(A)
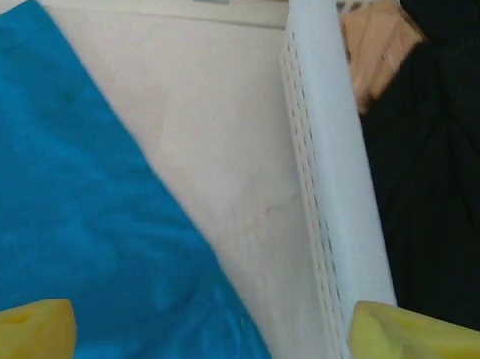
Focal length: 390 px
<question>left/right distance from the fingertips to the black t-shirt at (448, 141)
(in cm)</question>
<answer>right 11.4 cm</answer>
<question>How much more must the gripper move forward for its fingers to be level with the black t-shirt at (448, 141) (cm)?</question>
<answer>10.9 cm</answer>
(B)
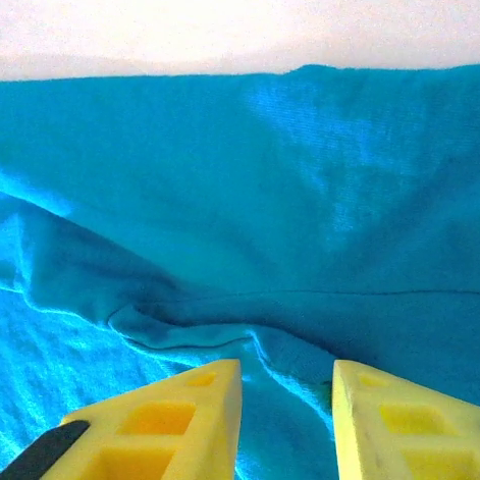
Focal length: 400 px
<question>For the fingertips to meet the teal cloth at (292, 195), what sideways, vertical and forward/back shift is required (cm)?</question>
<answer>right 0.1 cm, up 3.2 cm and forward 3.6 cm</answer>
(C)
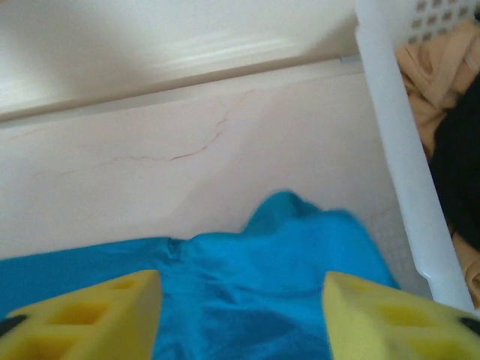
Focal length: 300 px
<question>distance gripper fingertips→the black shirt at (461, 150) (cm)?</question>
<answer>18.7 cm</answer>
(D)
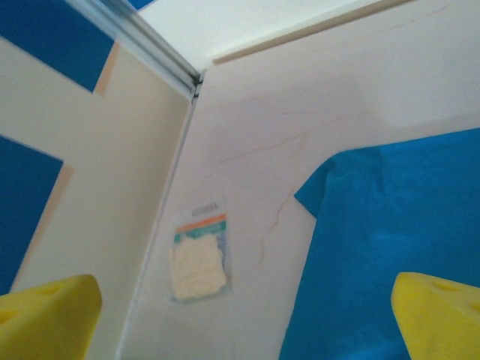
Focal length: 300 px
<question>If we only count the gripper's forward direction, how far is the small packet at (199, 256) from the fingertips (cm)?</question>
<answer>21.1 cm</answer>
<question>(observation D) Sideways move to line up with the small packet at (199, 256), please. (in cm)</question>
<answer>left 5.3 cm</answer>
